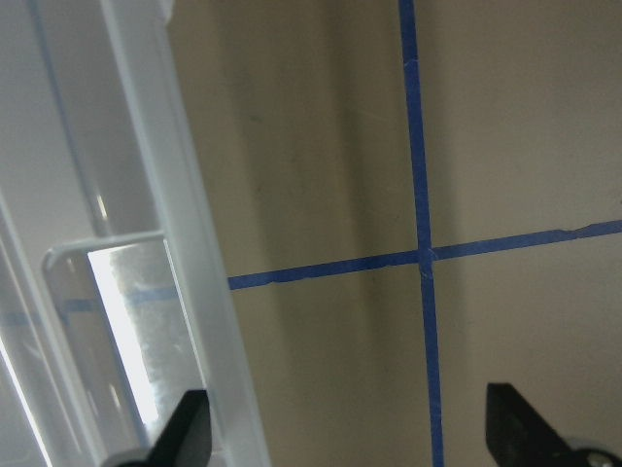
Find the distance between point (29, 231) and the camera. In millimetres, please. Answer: 309
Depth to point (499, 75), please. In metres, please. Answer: 0.301
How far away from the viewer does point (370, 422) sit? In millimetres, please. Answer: 370
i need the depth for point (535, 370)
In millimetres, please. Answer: 366
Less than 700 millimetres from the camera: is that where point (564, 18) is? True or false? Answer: True.
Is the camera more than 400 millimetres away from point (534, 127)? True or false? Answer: False.
